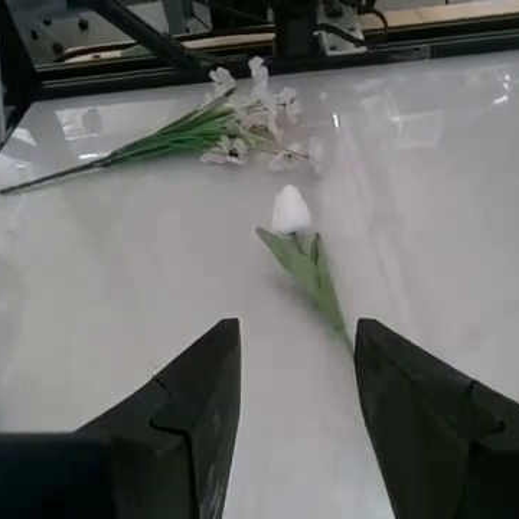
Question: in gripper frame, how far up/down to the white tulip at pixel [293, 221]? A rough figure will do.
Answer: 0.04 m down.

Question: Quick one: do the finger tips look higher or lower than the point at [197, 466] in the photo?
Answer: Higher.

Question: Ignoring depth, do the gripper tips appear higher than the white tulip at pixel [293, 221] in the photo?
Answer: No.

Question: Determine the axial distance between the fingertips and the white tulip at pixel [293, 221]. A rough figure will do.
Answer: Around 0.25 m.

